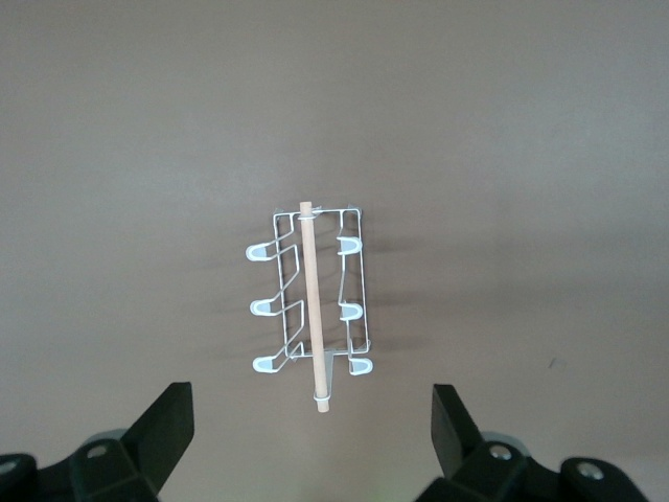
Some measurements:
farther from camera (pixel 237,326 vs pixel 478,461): pixel 237,326
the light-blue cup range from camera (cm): not visible
